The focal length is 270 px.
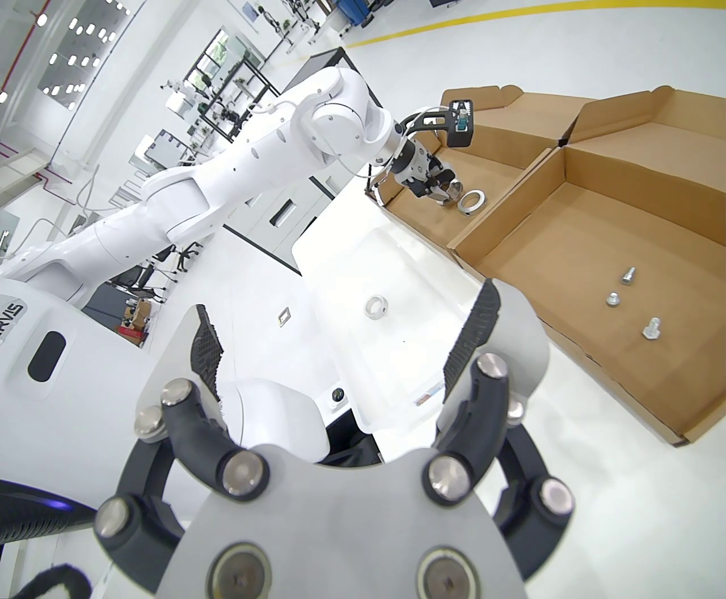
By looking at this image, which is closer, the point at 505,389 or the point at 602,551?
the point at 505,389

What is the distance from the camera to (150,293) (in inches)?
181.61

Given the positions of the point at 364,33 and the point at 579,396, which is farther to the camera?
the point at 364,33

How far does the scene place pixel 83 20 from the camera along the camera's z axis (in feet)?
12.45

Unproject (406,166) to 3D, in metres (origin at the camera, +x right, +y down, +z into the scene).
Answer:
(0.097, -0.205, 0.444)

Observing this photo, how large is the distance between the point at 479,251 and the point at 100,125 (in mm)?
6924

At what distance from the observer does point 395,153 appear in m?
0.42

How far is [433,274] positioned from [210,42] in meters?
6.49

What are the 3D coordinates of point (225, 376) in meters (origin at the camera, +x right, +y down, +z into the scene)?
(-1.075, 0.762, 2.395)

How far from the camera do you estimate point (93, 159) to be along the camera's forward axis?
4.85 meters

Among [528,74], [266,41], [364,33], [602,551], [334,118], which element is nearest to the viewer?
[602,551]

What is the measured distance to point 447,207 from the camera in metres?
0.54

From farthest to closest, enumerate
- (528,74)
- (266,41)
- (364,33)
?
(266,41), (364,33), (528,74)

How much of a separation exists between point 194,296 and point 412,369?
421.6 cm

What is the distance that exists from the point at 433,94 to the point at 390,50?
157.8 cm

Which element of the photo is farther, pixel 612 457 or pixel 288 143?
pixel 288 143

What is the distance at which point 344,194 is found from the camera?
32.99 inches

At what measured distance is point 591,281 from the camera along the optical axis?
1.070 ft

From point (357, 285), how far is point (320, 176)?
624 millimetres

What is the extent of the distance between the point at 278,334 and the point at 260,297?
2.090ft

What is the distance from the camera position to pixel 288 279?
7.696 ft

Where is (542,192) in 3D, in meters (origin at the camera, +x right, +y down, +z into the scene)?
(0.305, -0.153, 0.405)

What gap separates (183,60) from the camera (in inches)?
180.53
